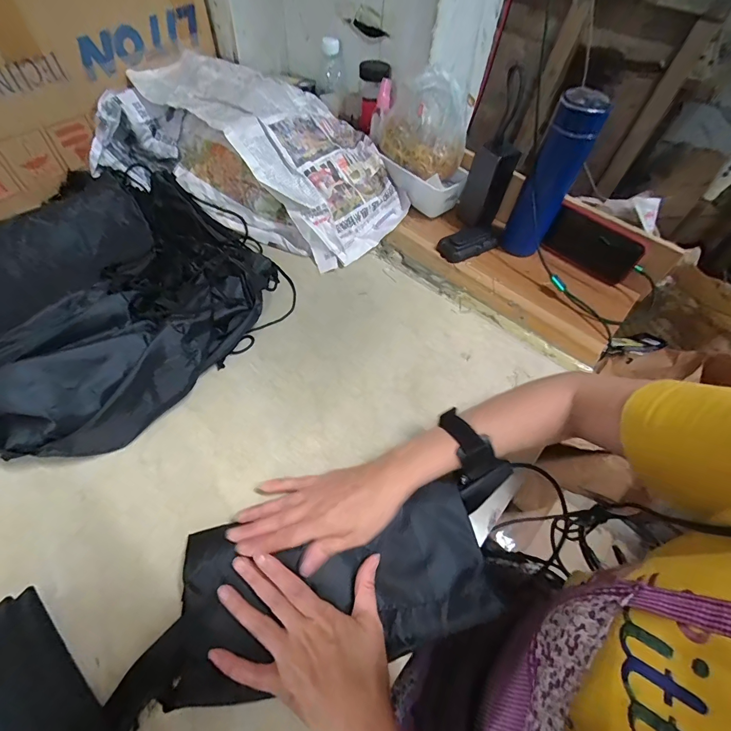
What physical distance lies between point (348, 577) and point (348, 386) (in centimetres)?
21.6

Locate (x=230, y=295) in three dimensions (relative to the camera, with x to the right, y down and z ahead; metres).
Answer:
(-0.179, -0.092, 0.499)

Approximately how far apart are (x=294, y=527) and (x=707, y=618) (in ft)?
0.956

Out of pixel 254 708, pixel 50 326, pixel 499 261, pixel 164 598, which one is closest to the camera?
pixel 254 708

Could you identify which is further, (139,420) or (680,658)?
(139,420)

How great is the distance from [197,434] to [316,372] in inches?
6.22

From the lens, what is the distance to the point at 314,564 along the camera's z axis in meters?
0.350

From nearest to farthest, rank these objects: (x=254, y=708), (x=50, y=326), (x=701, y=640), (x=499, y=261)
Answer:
(x=701, y=640) < (x=254, y=708) < (x=50, y=326) < (x=499, y=261)

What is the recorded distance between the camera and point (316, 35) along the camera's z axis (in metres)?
0.704

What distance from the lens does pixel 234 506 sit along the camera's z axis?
394mm

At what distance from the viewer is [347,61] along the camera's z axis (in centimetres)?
68.5

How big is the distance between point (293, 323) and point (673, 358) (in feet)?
1.865

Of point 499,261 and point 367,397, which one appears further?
point 499,261

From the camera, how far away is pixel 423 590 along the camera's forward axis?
34.6 centimetres

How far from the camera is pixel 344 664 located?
0.987 ft

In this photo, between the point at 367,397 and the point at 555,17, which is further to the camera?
the point at 555,17

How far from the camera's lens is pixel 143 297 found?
0.428 meters

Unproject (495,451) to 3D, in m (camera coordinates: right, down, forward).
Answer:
(0.128, 0.084, 0.372)

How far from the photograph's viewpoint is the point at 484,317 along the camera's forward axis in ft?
1.848

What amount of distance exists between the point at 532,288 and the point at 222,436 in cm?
50.2

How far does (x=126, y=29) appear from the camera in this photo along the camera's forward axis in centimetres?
58.8

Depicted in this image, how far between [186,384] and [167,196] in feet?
1.238

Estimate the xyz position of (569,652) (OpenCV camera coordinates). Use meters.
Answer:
(0.124, 0.175, 0.231)
